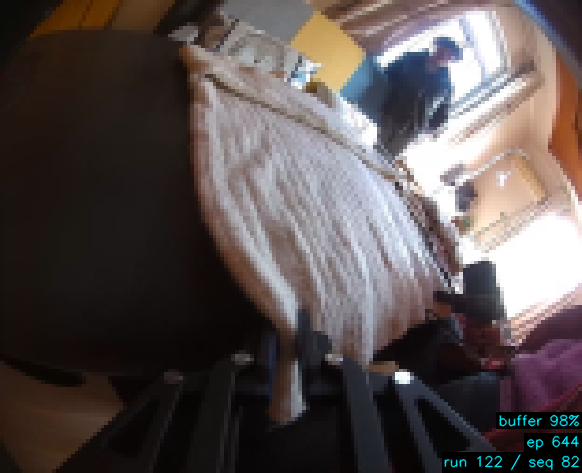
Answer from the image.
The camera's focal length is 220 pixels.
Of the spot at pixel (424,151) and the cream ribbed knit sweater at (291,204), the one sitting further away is the spot at pixel (424,151).
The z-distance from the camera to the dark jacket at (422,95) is 926 mm.
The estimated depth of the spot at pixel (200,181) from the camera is 128 mm.
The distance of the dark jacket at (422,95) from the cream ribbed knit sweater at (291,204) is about 1455 mm.
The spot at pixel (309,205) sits 187 mm from the camera.
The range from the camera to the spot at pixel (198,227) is 129 mm.
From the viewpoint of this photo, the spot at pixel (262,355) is 80 mm away.
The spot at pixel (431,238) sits 596 mm from the camera.
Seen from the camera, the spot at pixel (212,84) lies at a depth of 192 mm.
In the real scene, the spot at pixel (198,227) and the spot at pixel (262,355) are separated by 86 mm, point to point.
